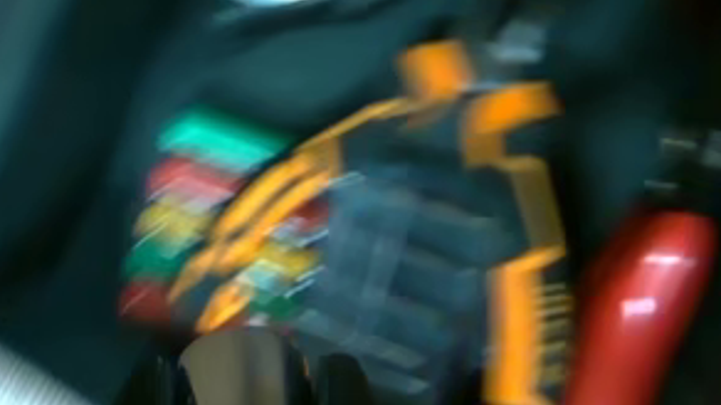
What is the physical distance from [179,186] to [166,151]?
0.50 inches

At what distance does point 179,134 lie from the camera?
0.834ft

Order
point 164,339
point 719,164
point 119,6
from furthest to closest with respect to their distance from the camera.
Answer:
point 164,339, point 719,164, point 119,6

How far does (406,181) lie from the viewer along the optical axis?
245 mm

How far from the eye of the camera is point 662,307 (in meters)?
0.225

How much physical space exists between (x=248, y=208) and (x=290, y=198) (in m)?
0.014

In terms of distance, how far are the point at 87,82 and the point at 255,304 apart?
0.086 m

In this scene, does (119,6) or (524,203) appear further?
(524,203)

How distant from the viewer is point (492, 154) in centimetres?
24.4

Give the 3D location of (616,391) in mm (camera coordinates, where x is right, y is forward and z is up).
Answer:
(67, 231, -49)

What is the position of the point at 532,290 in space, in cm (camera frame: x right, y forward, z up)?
(4.8, 24.5, -2.5)

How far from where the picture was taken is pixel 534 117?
24.7 centimetres

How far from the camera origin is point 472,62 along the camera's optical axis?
244 millimetres

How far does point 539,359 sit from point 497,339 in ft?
0.041

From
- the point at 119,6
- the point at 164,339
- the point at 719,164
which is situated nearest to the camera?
the point at 119,6

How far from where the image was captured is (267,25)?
25.2 centimetres

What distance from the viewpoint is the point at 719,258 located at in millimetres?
226

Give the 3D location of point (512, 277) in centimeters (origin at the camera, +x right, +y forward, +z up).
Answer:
(4.3, 24.6, -2.1)

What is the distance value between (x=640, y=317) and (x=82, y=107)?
0.163 metres

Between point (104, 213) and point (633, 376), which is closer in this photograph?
point (633, 376)

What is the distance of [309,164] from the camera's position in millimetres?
245

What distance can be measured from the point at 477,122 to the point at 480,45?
24 mm
